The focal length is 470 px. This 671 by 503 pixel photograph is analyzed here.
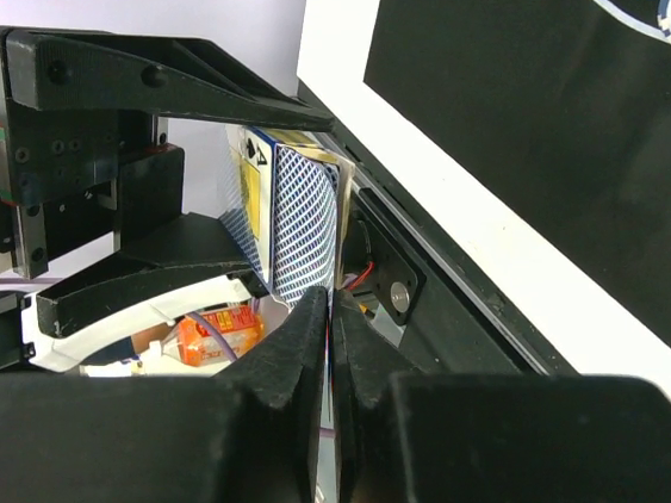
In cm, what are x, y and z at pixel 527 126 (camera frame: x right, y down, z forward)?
(12.6, -8.2, 30.5)

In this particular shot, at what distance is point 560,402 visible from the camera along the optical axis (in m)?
0.03

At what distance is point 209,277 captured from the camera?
0.23 m

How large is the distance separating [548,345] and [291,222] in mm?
228

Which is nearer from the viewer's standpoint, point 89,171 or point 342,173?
point 342,173

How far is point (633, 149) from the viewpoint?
246mm

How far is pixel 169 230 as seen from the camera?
241 mm

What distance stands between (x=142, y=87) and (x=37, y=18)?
1.521ft

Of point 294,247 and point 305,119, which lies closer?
point 294,247

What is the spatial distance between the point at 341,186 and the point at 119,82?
88mm

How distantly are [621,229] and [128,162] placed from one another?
0.26m

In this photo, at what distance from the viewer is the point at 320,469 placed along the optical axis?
0.74m

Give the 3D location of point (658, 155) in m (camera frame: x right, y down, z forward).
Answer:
(0.166, -0.049, 0.235)

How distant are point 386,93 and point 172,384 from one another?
17.46 inches

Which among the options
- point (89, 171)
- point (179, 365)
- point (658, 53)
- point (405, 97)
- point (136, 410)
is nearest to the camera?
point (136, 410)

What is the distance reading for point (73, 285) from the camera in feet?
0.63

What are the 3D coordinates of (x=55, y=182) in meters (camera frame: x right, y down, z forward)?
(-0.107, -0.026, 0.178)

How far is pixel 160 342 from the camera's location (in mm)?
835

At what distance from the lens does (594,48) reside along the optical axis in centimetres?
25.6

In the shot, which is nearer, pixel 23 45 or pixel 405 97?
pixel 23 45

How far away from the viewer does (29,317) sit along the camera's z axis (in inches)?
16.26

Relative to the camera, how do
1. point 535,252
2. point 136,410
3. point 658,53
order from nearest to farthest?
point 136,410 < point 658,53 < point 535,252

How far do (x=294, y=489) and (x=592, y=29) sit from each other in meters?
0.29
